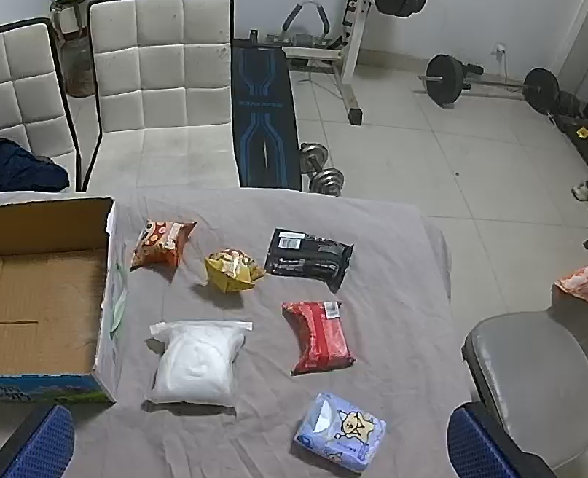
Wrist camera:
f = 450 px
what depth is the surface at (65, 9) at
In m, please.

roughly 1.70 meters

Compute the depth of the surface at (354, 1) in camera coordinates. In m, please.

roughly 1.99 meters

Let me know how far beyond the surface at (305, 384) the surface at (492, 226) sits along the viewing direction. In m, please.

roughly 1.31 meters

